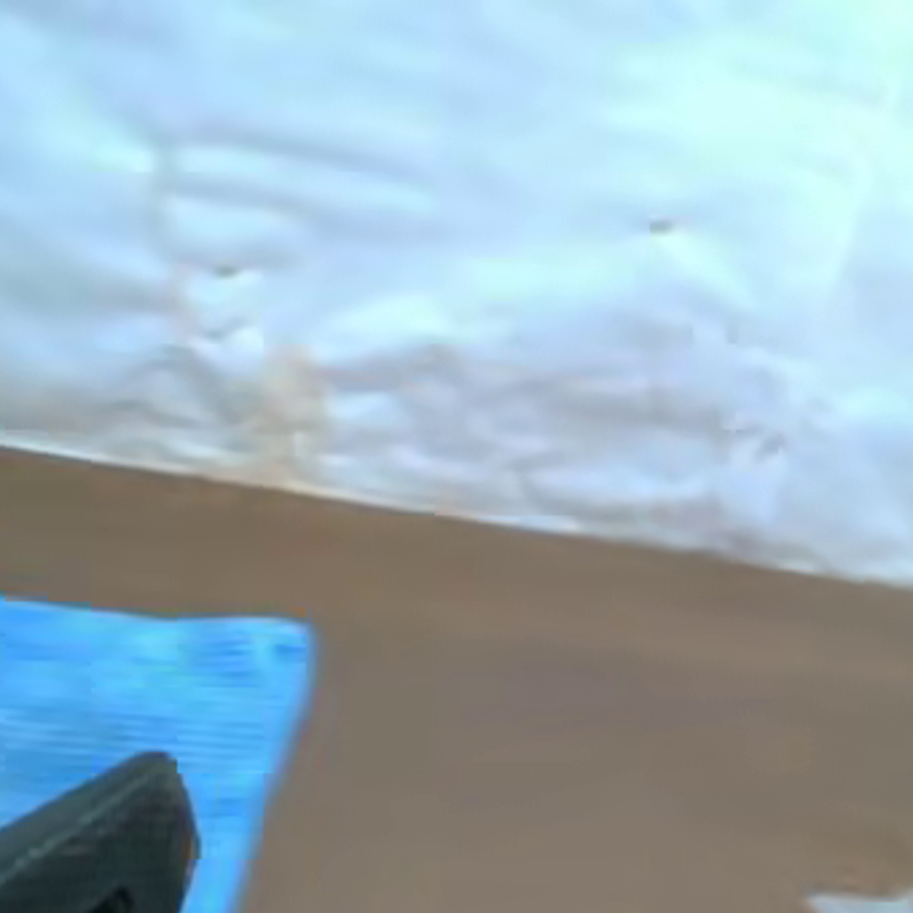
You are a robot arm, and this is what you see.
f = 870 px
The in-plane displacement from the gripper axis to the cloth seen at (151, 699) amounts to 24.1 centimetres to the left and 22.1 centimetres down.
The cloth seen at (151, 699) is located 41.9 centimetres from the end effector's fingertips.
